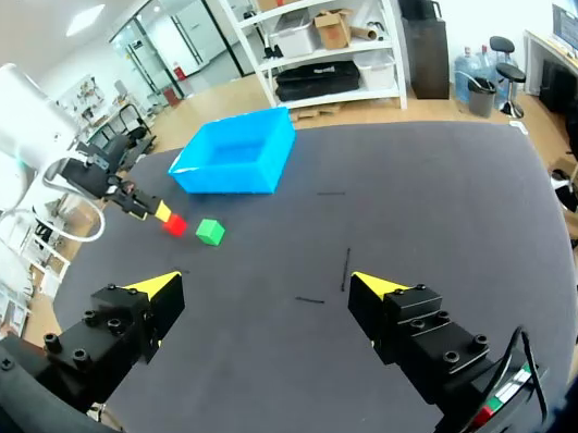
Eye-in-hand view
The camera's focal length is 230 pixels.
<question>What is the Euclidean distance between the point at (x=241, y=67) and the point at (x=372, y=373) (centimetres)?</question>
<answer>About 400.5 cm.</answer>
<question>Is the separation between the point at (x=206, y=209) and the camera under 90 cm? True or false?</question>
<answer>true</answer>
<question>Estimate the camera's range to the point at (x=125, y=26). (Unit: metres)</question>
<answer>Somewhere near 2.364 m.</answer>
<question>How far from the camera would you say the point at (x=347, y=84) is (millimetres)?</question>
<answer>Roughly 1575 mm.</answer>
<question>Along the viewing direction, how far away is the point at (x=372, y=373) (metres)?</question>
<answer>Roughly 0.188 m.</answer>
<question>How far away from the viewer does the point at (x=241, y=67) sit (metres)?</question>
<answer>About 3.134 m.</answer>
